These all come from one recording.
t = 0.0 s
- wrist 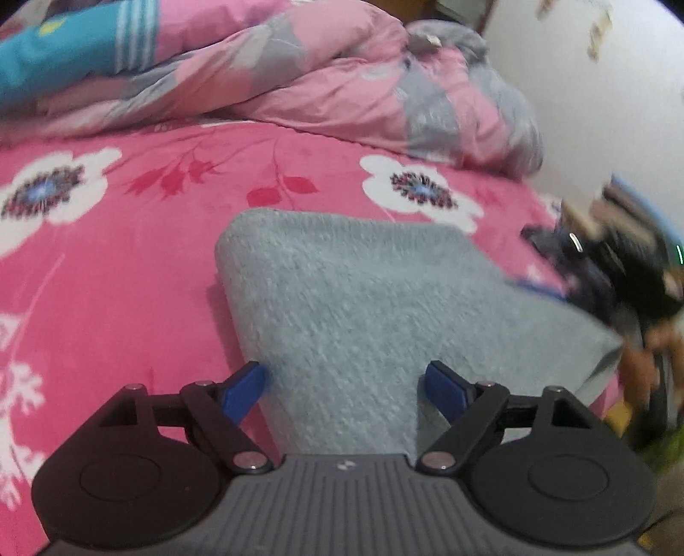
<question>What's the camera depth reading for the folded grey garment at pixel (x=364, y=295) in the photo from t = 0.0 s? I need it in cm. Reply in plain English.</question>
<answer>The range from the camera to the folded grey garment at pixel (x=364, y=295) in the photo from t = 0.0 s is 18.7 centimetres.</answer>
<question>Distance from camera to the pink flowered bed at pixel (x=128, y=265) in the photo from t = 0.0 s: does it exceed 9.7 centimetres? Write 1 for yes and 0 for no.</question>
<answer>1</answer>
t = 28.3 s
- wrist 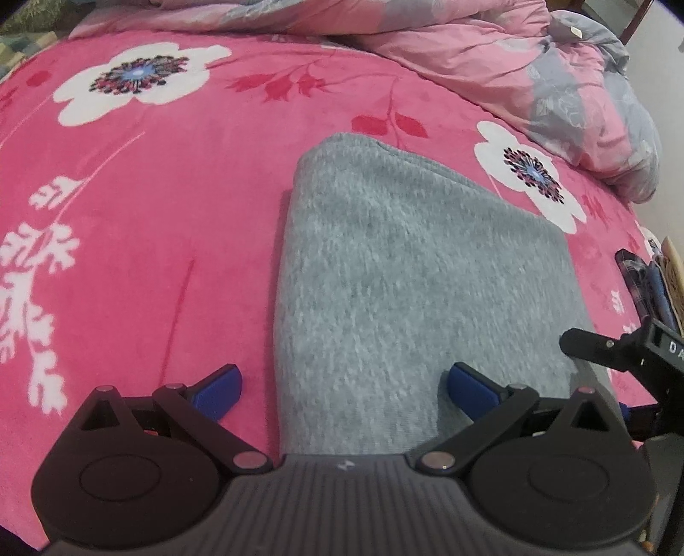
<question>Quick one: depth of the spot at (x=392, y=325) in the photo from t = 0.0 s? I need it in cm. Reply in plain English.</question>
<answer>The range from the camera to the spot at (x=392, y=325) in the photo from t = 0.0 s is 17.7 centimetres.</answer>
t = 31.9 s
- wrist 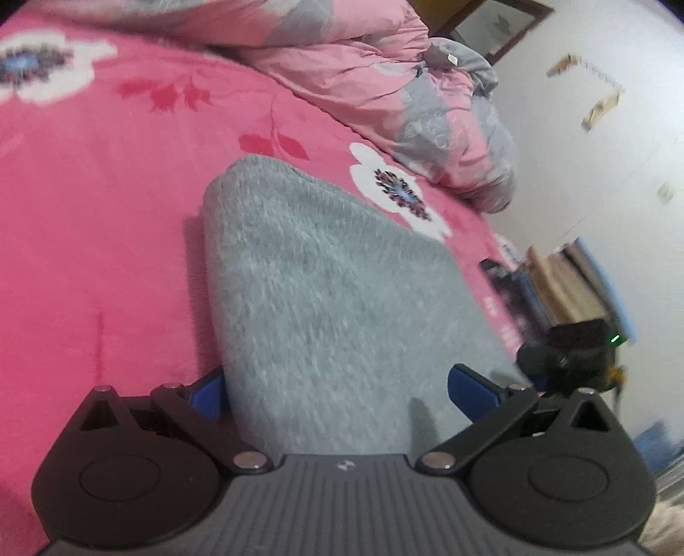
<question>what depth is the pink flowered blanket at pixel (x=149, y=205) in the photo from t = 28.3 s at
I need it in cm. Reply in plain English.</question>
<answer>Looking through the camera, the pink flowered blanket at pixel (x=149, y=205) in the photo from t = 28.3 s is about 18.3 centimetres away.</answer>
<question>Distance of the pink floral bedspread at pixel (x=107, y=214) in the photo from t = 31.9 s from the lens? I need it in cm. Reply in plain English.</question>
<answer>The pink floral bedspread at pixel (x=107, y=214) in the photo from t = 31.9 s lies at roughly 13.3 centimetres from the camera.</answer>
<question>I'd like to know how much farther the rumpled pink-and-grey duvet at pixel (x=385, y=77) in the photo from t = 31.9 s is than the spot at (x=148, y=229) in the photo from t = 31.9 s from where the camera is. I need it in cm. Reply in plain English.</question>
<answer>Depth-wise, the rumpled pink-and-grey duvet at pixel (x=385, y=77) in the photo from t = 31.9 s exceeds the spot at (x=148, y=229) in the photo from t = 31.9 s by 43.5 centimetres.</answer>
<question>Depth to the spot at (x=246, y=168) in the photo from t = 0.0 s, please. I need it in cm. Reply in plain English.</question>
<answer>The image puts the spot at (x=246, y=168) in the photo from t = 0.0 s at a depth of 40.4 centimetres.</answer>
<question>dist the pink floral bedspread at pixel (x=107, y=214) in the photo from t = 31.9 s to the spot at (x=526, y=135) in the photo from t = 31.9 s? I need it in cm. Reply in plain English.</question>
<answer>Measured in 3D, the distance from the pink floral bedspread at pixel (x=107, y=214) in the photo from t = 31.9 s to the spot at (x=526, y=135) in the photo from t = 31.9 s is 221.4 centimetres.</answer>
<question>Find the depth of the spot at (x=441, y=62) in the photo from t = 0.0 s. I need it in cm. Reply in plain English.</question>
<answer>As far as I can tell, the spot at (x=441, y=62) in the photo from t = 0.0 s is 69.3 centimetres from the camera.</answer>
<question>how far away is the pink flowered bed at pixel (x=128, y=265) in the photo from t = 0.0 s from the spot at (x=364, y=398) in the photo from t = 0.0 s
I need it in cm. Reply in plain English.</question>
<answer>The real-world distance between the spot at (x=364, y=398) in the photo from t = 0.0 s and the pink flowered bed at pixel (x=128, y=265) in the photo from t = 0.0 s is approximately 22.3 centimetres.</answer>
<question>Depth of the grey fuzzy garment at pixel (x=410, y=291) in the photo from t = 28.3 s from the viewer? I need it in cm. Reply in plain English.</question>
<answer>The camera sees the grey fuzzy garment at pixel (x=410, y=291) in the photo from t = 28.3 s at a depth of 16.2 centimetres.</answer>
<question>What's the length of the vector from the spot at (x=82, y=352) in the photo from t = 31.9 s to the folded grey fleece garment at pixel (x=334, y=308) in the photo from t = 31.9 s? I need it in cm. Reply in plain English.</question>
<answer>Between the spot at (x=82, y=352) in the photo from t = 31.9 s and the folded grey fleece garment at pixel (x=334, y=308) in the photo from t = 31.9 s, the distance is 11.4 centimetres.</answer>
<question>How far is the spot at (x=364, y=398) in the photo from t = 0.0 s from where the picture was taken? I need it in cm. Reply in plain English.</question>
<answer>The spot at (x=364, y=398) in the photo from t = 0.0 s lies at roughly 13.7 centimetres from the camera.</answer>
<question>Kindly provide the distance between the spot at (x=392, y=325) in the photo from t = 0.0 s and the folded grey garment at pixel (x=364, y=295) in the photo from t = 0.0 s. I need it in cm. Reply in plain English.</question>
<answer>The spot at (x=392, y=325) in the photo from t = 0.0 s and the folded grey garment at pixel (x=364, y=295) in the photo from t = 0.0 s are 2.5 centimetres apart.</answer>
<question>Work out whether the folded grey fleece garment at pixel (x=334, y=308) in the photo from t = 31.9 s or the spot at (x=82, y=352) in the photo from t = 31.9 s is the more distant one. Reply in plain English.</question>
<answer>Between the folded grey fleece garment at pixel (x=334, y=308) in the photo from t = 31.9 s and the spot at (x=82, y=352) in the photo from t = 31.9 s, the one lying at greater depth is the folded grey fleece garment at pixel (x=334, y=308) in the photo from t = 31.9 s.</answer>
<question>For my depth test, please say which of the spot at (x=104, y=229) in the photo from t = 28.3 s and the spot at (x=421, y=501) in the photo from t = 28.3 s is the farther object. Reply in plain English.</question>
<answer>Out of the spot at (x=104, y=229) in the photo from t = 28.3 s and the spot at (x=421, y=501) in the photo from t = 28.3 s, the one further from the camera is the spot at (x=104, y=229) in the photo from t = 28.3 s.</answer>
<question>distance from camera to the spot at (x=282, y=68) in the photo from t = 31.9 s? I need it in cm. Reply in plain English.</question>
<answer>The spot at (x=282, y=68) in the photo from t = 31.9 s has a depth from the camera of 47.7 centimetres.</answer>
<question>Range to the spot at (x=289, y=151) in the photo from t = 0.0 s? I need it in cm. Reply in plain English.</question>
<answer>Along the camera's viewing axis, the spot at (x=289, y=151) in the photo from t = 0.0 s is 47.9 centimetres out.</answer>
